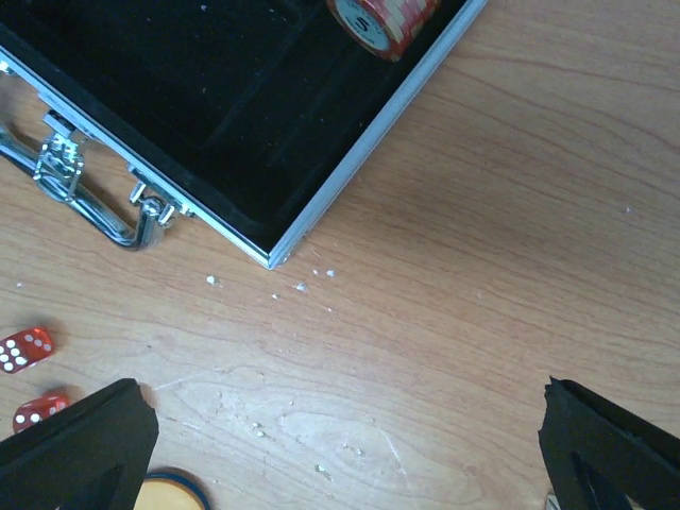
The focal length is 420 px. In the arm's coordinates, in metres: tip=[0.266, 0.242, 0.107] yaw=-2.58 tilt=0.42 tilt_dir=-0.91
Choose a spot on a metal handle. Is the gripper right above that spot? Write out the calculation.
Metal handle: pixel (55, 169)
Where the gripper would land: (356, 322)
Error right in the image ≈ -0.127 m
Error up in the image ≈ 0.067 m
Image right, in the arm's axes = (cos(yaw), sin(yaw)) = (cos(-2.58), sin(-2.58)) = (-0.846, -0.533)
Image up, in the arm's axes = (-sin(yaw), cos(yaw)) = (0.533, -0.846)
Move = error right · image right + error up · image up = -0.127 · (-0.846, -0.533) + 0.067 · (0.533, -0.846) = (0.143, 0.011) m
New position = tip + move = (0.266, 0.242) + (0.143, 0.011) = (0.409, 0.253) m
Distance to move = √(0.143² + 0.011²) = 0.143 m
Lined up (within 0.02 m)? 0.143 ≥ 0.02, so no
